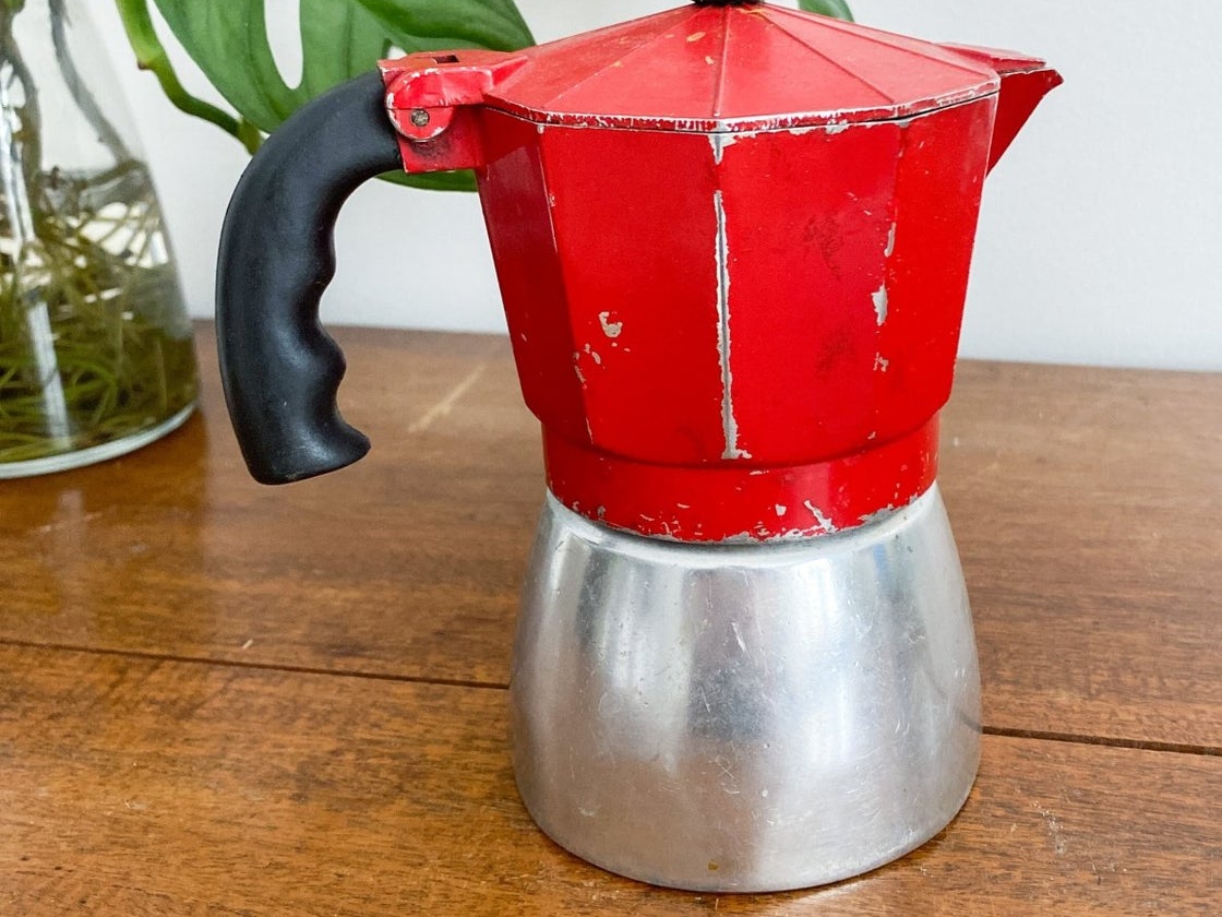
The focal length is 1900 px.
Input: how long is the black plastic handle
A rough figure will do.
Output: Around 0.08 m
Input: Edge to edge, how wide is the black plastic handle? A rough figure will do.
Output: Around 0.02 m
Input: check: width of the silver aluminium base < 0.14 m?
Output: Yes
